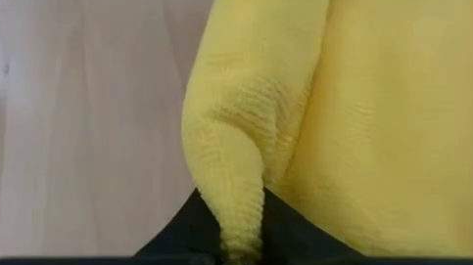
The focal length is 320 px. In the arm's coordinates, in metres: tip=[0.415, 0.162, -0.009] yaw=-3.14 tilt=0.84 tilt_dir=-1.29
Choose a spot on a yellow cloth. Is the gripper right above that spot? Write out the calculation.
Yellow cloth: pixel (346, 112)
Spot straight below the gripper: (233, 188)
Gap right in the picture ≈ 0.040 m
Gap up in the picture ≈ 0.024 m
Picture right, in the arm's axes = (cos(yaw), sin(yaw)) = (cos(-3.14), sin(-3.14)) = (-1.000, -0.002)
Picture up, in the arm's axes = (-sin(yaw), cos(yaw)) = (0.002, -1.000)
Move = gap right × picture right + gap up × picture up = 0.040 × (-1.000, -0.002) + 0.024 × (0.002, -1.000) = (-0.040, -0.024) m
Target = tip + move = (0.415, 0.162) + (-0.040, -0.024) = (0.375, 0.138) m
Distance to move = √((-0.040)² + (-0.024)²) = 0.047 m
Lined up (within 0.02 m)? 0.047 ≥ 0.02, so no
